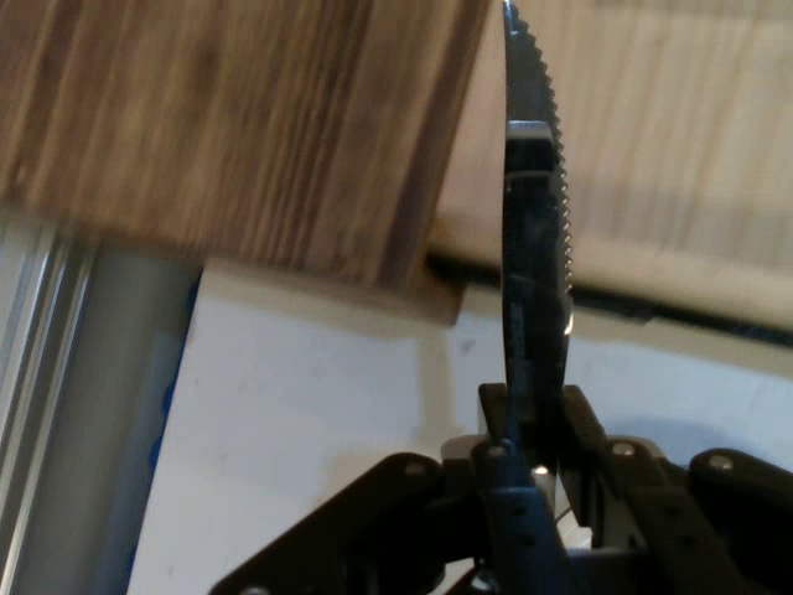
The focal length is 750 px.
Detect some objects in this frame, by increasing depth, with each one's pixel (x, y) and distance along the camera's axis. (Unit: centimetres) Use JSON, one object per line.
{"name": "light wooden board", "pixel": [306, 138], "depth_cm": 34.7}
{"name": "light wooden board", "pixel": [677, 115], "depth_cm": 41.6}

